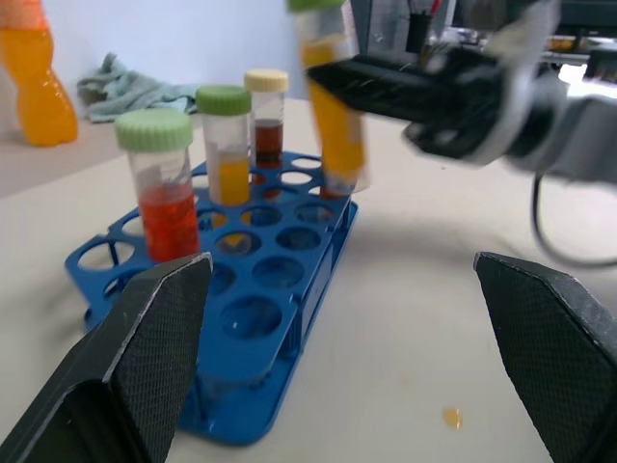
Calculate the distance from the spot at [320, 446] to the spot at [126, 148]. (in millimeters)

158 millimeters

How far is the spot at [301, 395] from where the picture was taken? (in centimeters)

18.8 centimeters

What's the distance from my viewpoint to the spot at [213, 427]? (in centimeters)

16.7 centimeters

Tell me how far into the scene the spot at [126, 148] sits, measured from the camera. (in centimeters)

17.1 centimeters

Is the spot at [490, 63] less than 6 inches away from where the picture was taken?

no

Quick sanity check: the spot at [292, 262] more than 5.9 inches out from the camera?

yes

